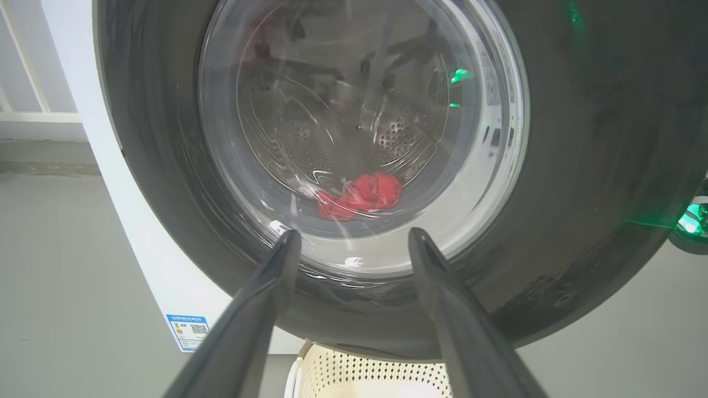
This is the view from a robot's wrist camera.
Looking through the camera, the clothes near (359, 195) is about 41.3 cm away.
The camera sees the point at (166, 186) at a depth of 29.4 cm.
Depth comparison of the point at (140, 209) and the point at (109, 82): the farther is the point at (140, 209).
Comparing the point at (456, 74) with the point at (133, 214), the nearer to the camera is the point at (456, 74).
